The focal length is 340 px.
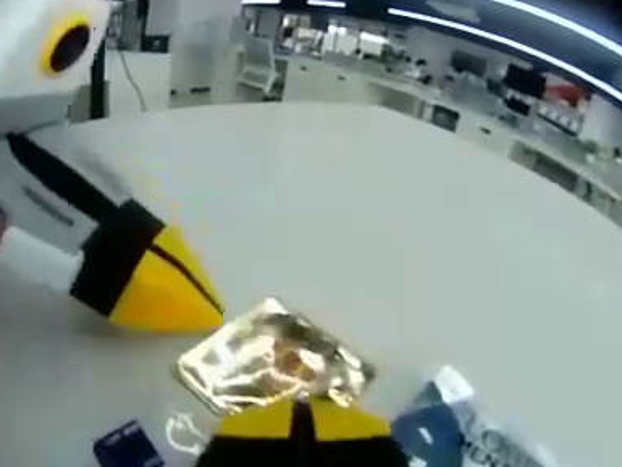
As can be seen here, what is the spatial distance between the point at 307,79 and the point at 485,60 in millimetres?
3230

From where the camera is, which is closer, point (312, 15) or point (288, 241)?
point (288, 241)

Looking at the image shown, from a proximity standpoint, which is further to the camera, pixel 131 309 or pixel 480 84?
pixel 480 84

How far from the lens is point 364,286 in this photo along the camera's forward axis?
19.9cm

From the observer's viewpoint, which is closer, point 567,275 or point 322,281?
point 322,281

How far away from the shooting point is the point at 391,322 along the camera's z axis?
0.177 m

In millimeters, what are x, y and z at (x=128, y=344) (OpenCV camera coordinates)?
(-81, 48, 129)

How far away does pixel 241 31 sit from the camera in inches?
142.07

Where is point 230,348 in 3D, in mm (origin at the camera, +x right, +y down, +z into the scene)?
(-36, 51, 142)

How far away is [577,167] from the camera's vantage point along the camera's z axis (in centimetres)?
177.3

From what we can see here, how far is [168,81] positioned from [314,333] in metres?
2.148

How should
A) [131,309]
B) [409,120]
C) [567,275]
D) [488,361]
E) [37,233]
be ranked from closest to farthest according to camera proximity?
[37,233] → [131,309] → [488,361] → [567,275] → [409,120]

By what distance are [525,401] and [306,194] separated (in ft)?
0.764

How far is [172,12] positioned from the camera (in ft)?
11.891

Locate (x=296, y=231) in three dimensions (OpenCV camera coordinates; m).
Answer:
(-0.010, -0.001, 0.238)

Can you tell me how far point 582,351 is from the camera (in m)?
0.180

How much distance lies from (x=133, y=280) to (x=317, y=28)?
5.578 m

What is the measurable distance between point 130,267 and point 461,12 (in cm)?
552.7

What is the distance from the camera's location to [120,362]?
0.120 meters

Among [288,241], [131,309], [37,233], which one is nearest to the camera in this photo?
[37,233]

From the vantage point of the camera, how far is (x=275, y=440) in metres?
0.080

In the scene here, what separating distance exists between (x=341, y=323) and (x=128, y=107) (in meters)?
2.049

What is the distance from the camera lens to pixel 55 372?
0.342ft
